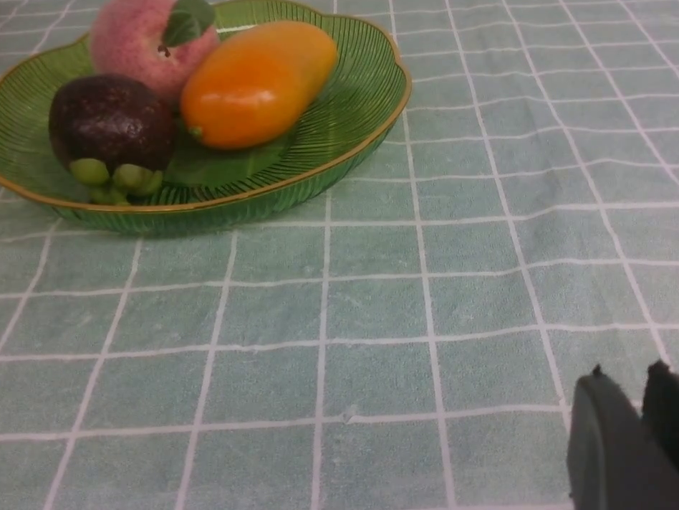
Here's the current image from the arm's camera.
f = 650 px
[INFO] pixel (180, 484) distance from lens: 9.5 inches
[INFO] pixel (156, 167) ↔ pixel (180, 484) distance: 6.9 inches
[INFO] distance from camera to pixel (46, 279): 13.1 inches
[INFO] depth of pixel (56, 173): 15.3 inches
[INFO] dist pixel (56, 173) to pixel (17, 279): 3.2 inches
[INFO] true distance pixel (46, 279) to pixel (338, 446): 7.0 inches
